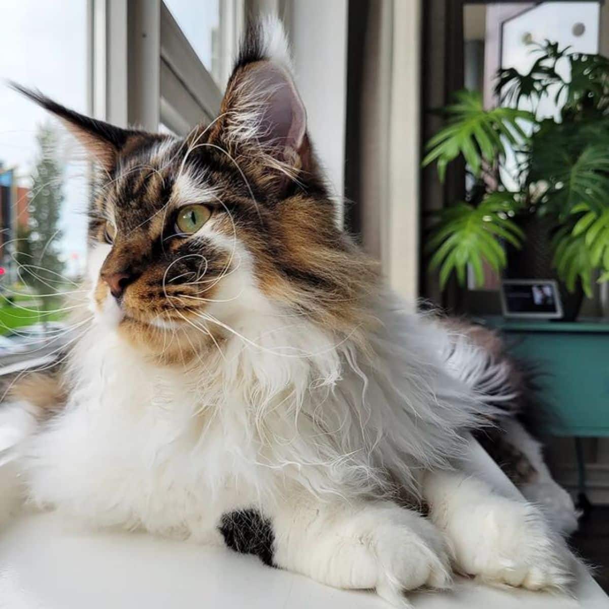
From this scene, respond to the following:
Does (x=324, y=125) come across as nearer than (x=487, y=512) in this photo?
No

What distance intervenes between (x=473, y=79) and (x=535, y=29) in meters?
0.38

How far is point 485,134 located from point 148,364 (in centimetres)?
181

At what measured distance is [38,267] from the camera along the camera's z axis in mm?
935

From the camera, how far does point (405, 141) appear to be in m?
2.27

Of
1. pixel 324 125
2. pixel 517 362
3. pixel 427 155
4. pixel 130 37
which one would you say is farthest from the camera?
pixel 427 155

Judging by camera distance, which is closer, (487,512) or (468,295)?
(487,512)

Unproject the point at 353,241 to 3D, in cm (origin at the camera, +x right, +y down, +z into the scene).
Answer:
(7, -9, 92)

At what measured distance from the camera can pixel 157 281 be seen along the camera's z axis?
29.5 inches

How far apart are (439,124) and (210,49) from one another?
1157mm

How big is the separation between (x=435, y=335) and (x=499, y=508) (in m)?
0.62

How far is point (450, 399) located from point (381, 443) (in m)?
0.17

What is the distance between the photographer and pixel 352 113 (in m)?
2.60

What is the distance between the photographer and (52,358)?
1.09m

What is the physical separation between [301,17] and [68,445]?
1987mm

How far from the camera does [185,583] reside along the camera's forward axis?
674mm

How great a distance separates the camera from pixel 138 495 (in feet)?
2.55

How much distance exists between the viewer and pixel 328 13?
7.23ft

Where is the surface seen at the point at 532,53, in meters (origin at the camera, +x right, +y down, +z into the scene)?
(1.06, -1.16, 2.96)

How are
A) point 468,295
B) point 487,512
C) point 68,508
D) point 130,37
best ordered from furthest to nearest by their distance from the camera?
point 468,295
point 130,37
point 68,508
point 487,512

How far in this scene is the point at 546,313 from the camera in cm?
262

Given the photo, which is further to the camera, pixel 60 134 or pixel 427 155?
pixel 427 155

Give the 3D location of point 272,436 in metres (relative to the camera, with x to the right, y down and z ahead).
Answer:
(-0.04, 0.16, 0.77)
